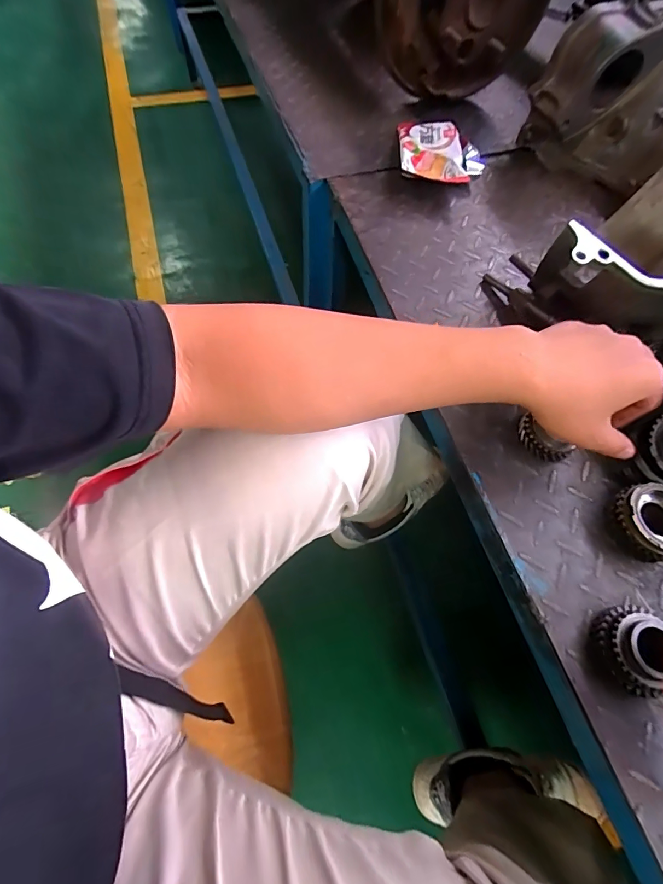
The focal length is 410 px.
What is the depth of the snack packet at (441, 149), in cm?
58.8
